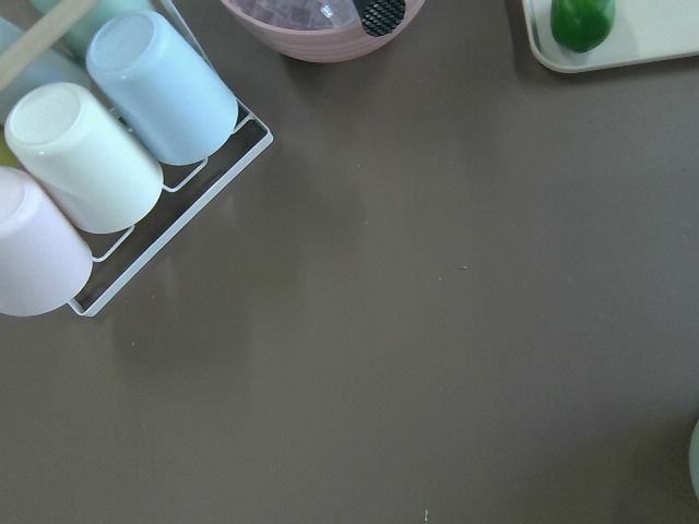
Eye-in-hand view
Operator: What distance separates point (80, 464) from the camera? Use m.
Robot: 0.415 m
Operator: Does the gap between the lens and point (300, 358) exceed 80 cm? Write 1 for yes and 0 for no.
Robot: 0
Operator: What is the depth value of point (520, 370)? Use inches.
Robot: 15.6 in
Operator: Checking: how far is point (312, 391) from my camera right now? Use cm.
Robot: 40.8 cm
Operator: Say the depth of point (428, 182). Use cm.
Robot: 43.3 cm
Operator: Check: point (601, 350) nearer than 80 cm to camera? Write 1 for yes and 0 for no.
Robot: 1
